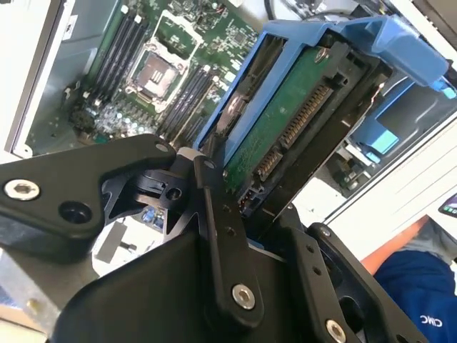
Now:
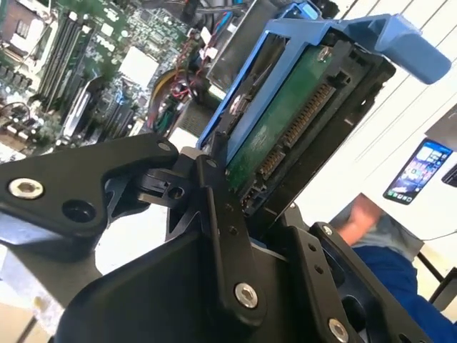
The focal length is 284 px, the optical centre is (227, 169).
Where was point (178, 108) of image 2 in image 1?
hidden
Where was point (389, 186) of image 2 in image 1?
[444, 202]
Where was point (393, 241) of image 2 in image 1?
[434, 247]
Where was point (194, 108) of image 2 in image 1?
hidden
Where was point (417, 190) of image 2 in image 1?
out of view
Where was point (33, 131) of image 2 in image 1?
hidden
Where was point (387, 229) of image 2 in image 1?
[428, 235]
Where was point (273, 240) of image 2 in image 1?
on the gripper
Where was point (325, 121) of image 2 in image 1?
moved
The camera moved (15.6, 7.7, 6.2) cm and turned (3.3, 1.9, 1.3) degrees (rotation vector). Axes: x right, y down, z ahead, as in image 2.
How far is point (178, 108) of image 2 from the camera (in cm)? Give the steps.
Same point in image 1: hidden, so can't triangulate
Estimated depth ≈ 44.3 cm
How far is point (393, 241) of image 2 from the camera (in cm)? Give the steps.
Same point in image 1: (434, 247)
Lens distortion: small
Corrected for the turn = (434, 247) rotated by (-3.3, -1.9, -1.3) degrees = (425, 258)
Disparity in x = 425 − 393 = 32 px
Pixels from centre = 425 − 227 = 198 px
Depth = (focal length × move right − pixels from centre × move ahead) / disparity = (284 × 15.6 − 198 × 6.2) / 32 = (4430.4 − 1227.6) / 32 = 3202.8 / 32 = 100.1 cm
